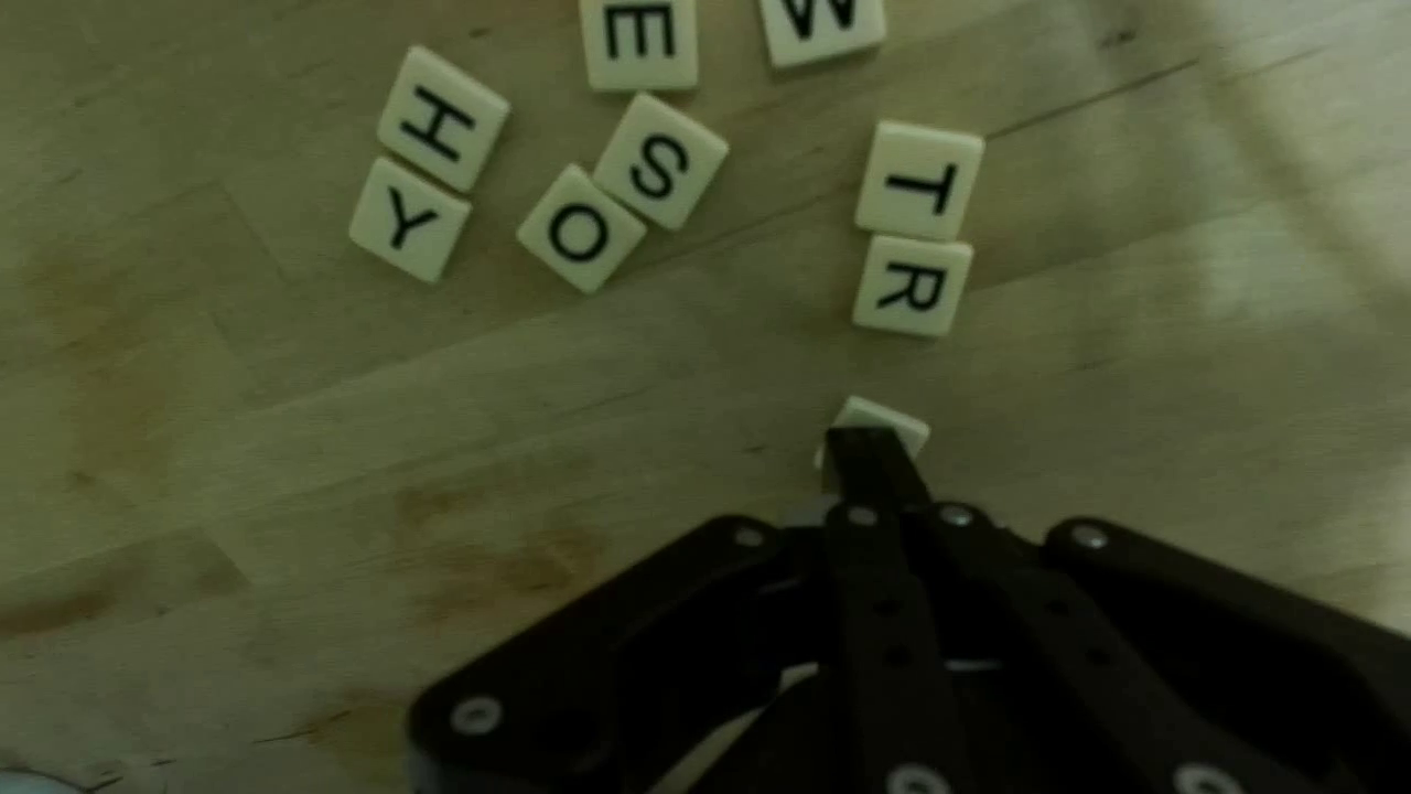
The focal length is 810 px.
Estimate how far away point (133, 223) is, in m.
0.164
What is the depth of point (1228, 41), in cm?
13.0
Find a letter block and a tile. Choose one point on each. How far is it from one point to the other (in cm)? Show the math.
Letter block: pixel (913, 271), depth ≈ 15.0 cm
Tile: pixel (664, 156), depth ≈ 14.3 cm
Offset across the image ≈ 5.0 cm
Depth offset = 15.0 - 14.3 = 0.7 cm
Straight-line distance = √(offset across the image² + depth offset²) = √(5.0² + 0.7²) = 5.0 cm
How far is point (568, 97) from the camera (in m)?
0.143
